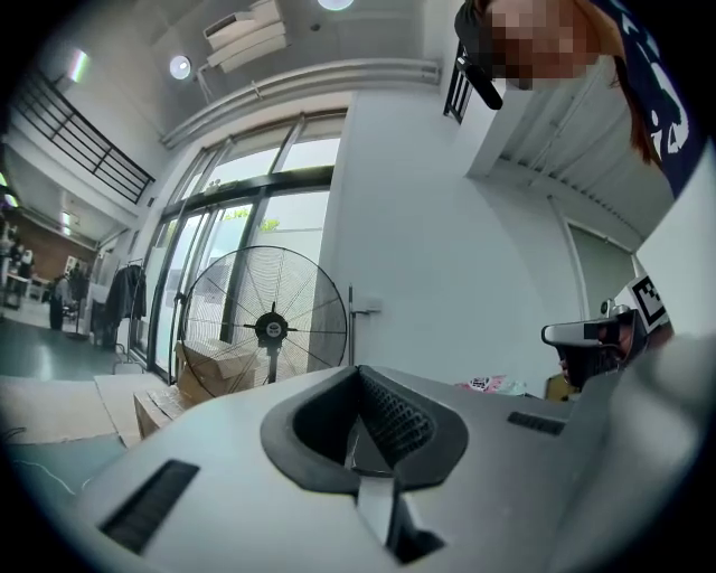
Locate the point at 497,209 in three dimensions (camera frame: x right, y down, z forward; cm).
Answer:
(122.2, -65.1, 115.9)

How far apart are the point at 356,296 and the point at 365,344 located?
29.7 centimetres

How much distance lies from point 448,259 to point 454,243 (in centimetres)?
14.5

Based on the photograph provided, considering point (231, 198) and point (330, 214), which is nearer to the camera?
point (330, 214)

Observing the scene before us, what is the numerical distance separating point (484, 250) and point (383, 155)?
1248 mm

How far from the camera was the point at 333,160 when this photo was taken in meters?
1.825

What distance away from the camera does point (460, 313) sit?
979mm

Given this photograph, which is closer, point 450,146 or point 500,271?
point 500,271

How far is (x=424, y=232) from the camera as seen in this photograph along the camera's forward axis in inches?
44.77

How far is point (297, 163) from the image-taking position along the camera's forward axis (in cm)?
190.2

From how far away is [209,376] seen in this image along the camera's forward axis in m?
0.786

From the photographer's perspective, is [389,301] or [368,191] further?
[368,191]

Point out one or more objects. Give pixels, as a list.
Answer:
- fan (264, 325)

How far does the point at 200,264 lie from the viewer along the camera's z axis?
1.653 m

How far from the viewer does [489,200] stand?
1183 millimetres

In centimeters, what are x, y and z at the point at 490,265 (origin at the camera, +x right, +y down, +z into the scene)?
(97.2, -13.5, 104.5)

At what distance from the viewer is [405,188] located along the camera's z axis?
1.249 m

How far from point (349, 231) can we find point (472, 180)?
49.87 inches
